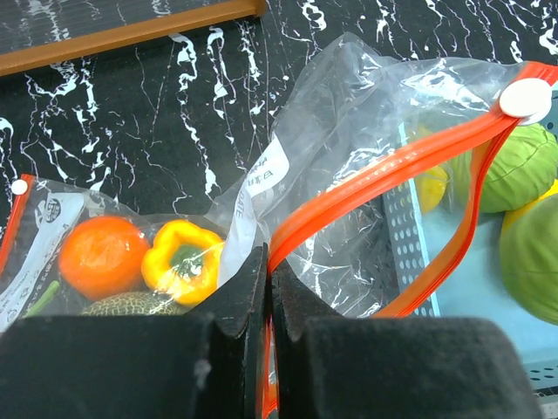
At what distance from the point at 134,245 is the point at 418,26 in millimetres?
433

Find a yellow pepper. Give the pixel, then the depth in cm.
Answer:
[183, 262], 28.0 cm

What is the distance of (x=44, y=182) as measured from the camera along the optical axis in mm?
360

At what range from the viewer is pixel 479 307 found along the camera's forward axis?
36.7cm

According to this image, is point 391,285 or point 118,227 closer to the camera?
point 118,227

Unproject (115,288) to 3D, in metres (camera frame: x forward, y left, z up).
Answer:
(0.278, 0.128, -0.063)

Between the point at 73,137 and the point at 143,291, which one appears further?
the point at 73,137

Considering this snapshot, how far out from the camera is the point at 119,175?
368 millimetres

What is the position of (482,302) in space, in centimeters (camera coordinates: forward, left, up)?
(36.9, -22.9, -9.9)

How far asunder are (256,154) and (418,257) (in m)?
0.200

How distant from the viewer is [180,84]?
396mm

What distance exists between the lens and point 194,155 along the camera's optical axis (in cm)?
38.0

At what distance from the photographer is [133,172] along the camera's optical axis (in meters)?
0.370

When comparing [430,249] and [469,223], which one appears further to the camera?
[430,249]

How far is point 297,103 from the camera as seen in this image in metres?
0.395

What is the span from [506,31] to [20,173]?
2.029ft

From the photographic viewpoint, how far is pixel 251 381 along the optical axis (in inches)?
2.56

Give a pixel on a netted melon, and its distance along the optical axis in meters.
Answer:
(131,304), 0.258 meters

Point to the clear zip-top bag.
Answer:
(349, 148)

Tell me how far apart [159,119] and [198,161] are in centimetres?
6.8
